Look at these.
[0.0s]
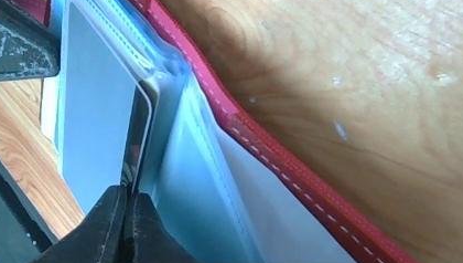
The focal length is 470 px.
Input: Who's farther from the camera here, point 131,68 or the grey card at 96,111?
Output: The grey card at 96,111 lies farther out.
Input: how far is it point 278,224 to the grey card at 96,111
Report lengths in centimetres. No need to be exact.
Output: Roughly 7 centimetres.
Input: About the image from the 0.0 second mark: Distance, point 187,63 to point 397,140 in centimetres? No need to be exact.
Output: I'd say 5 centimetres.
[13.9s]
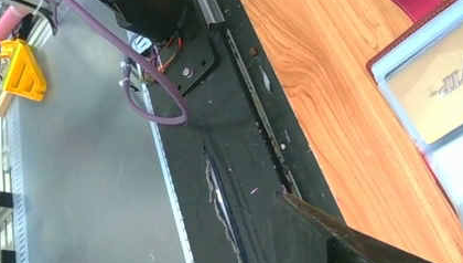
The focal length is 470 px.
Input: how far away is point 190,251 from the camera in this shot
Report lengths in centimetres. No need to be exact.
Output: It's 45 centimetres away.
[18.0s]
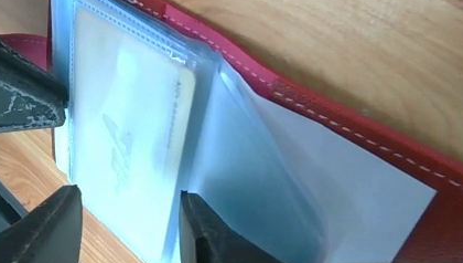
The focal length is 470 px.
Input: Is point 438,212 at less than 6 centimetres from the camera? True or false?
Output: False
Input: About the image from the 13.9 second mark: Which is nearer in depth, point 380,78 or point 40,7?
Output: Point 380,78 is in front.
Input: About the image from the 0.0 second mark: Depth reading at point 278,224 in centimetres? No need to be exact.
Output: About 11 centimetres.
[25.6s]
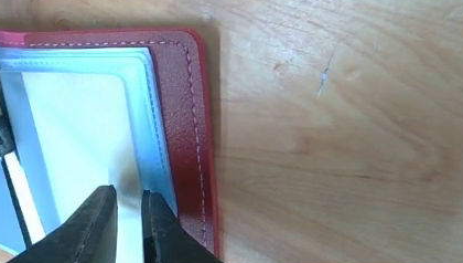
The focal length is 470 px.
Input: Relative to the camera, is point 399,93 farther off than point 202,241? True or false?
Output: False
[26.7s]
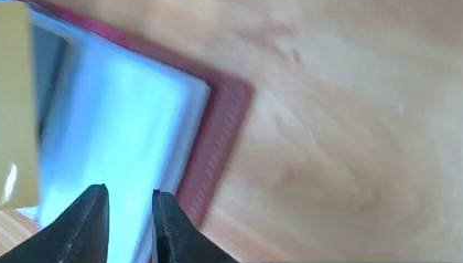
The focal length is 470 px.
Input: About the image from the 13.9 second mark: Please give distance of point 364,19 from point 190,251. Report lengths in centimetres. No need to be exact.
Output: 25 centimetres
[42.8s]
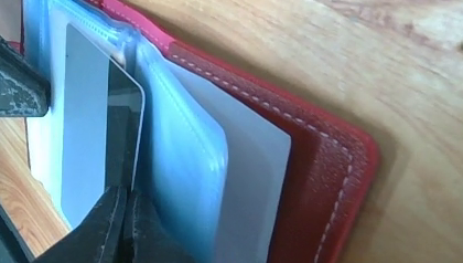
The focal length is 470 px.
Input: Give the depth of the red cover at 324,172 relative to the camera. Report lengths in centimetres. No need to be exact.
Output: 10 centimetres from the camera.
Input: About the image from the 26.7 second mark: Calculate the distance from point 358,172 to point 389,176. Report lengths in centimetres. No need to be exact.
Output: Roughly 1 centimetre.
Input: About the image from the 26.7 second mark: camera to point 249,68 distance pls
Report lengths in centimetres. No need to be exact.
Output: It's about 18 centimetres away.
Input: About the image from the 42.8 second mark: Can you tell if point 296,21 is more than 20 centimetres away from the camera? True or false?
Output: False
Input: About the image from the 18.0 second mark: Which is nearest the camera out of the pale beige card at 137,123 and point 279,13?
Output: Point 279,13, by the look of it.
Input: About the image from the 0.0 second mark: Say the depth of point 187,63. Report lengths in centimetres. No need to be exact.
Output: Around 12 centimetres.
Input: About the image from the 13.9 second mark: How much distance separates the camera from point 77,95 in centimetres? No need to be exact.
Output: It's 69 centimetres away.
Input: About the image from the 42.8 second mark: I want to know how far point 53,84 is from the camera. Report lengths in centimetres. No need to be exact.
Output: It's 18 centimetres away.
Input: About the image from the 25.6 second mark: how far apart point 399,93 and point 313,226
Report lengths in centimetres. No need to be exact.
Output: Roughly 4 centimetres.
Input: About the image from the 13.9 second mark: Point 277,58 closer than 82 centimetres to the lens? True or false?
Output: True
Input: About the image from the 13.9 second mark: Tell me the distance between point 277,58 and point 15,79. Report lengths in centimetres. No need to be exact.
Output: Roughly 60 centimetres.
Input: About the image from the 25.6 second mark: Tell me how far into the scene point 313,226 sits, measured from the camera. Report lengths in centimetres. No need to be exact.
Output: Somewhere near 13 centimetres.
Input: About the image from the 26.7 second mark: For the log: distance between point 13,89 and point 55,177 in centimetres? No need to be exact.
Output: That's roughly 6 centimetres.
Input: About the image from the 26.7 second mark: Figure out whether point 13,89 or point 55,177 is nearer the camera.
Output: Point 13,89, by the look of it.
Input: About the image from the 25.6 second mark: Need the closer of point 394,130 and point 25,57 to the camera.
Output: Point 394,130, it seems.
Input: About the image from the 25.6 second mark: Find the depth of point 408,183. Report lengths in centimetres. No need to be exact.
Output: Approximately 12 centimetres.
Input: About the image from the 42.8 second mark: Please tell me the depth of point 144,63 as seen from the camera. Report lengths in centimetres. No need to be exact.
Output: Around 13 centimetres.
